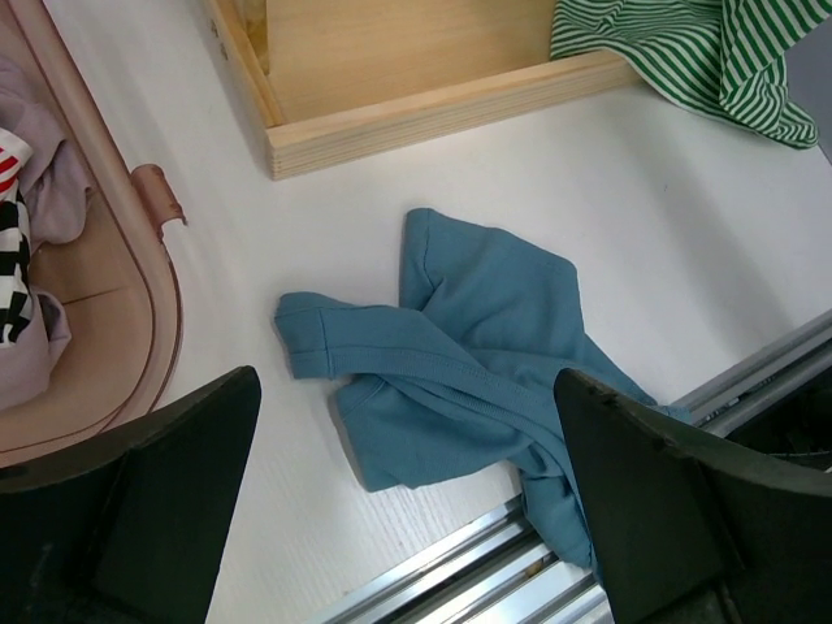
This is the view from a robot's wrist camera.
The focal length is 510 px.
Input: distance left right from fingers to the blue garment near (x=458, y=367), in inches? Leave out the unit. Positive means left.
Output: -1.2
Input: How much does the wrist need to advance for the fingertips to be even with the blue garment near (x=458, y=367), in inches? Leave out the unit.
Output: 4.8
